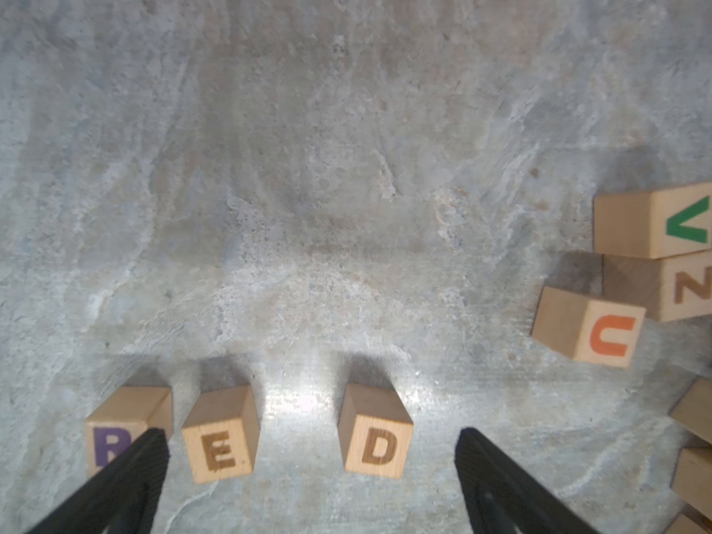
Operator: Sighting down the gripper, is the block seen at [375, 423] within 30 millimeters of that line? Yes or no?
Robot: no
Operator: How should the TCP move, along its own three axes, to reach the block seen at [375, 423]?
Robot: right: 31 millimeters, down: 44 millimeters, forward: 39 millimeters
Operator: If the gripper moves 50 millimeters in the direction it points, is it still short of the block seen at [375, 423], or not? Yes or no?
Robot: no
